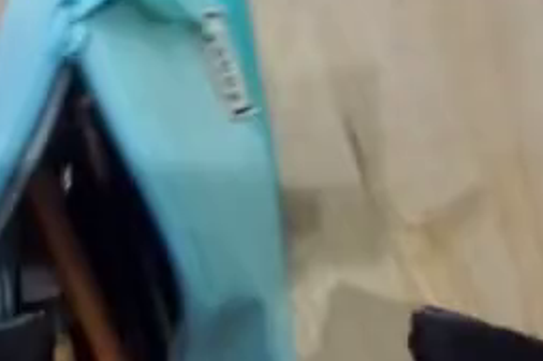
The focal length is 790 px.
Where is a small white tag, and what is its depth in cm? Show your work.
Location: (226, 71)
Opposite edges: (206, 14), (239, 114)
Size in pixels = √((239 - 206)² + (114 - 14)²) = 105 px
Physical size ≈ 3.2 cm
Depth = focal length · physical size / size in pixels = 790 · 3.2 / 105 = 24.1 cm
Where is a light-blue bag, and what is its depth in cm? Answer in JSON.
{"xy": [125, 16], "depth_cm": 19.6}
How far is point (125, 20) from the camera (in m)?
0.196
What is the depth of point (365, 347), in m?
0.317
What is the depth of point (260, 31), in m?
0.291
